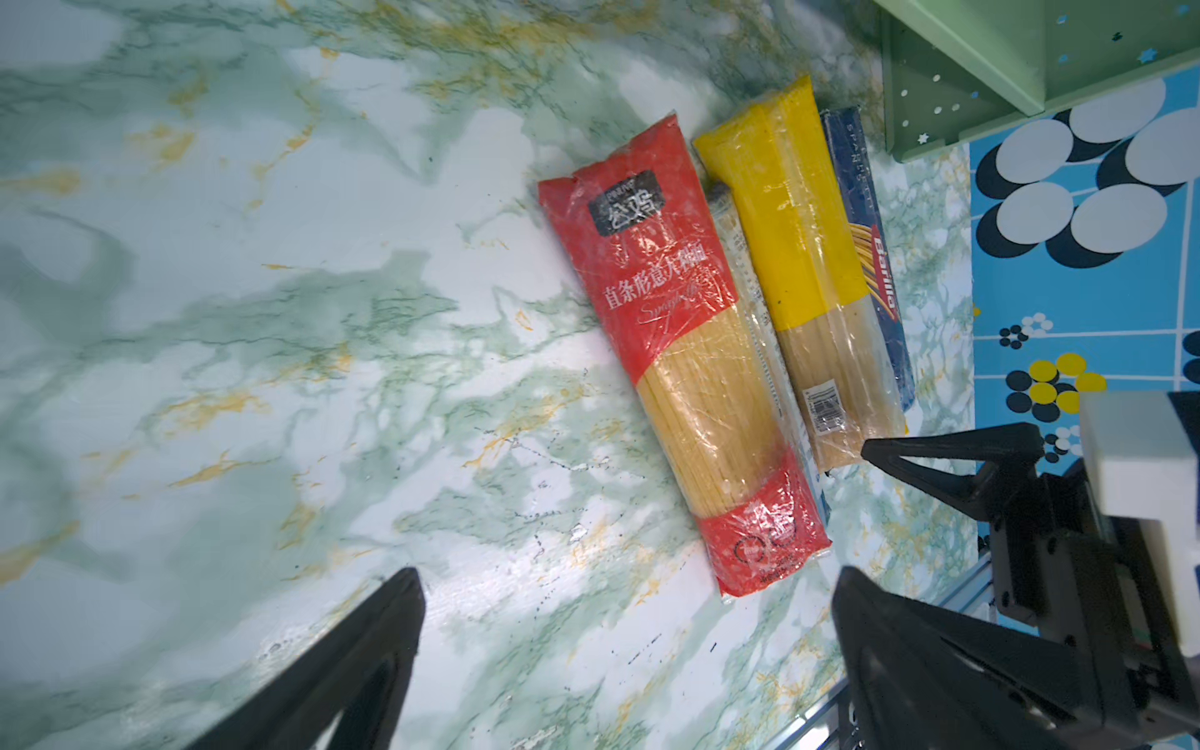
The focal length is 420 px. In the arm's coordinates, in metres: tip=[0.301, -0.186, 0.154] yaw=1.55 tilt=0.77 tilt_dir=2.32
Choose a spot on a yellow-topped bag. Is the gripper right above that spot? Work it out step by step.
Yellow-topped bag: pixel (764, 152)
Where the gripper would land: (460, 468)
Offset right in the image ~ 0.181 m
Offset up in the image ~ 0.180 m
Image right, in the arm's axes = (cos(yaw), sin(yaw)) = (cos(1.55), sin(1.55)) = (0.021, 1.000)
Image up, in the arm's axes = (-sin(yaw), cos(yaw)) = (-1.000, 0.021)
Move = offset right * image right + offset up * image up = 0.181 * (0.021, 1.000) + 0.180 * (-1.000, 0.021) = (-0.176, 0.185) m
Goal = tip + move = (0.301, -0.186) + (-0.176, 0.185) = (0.125, -0.001) m
Distance to move = sqrt((-0.176)**2 + 0.185**2) = 0.255 m
Lined up (within 0.02 m)? 0.255 >= 0.02, so no
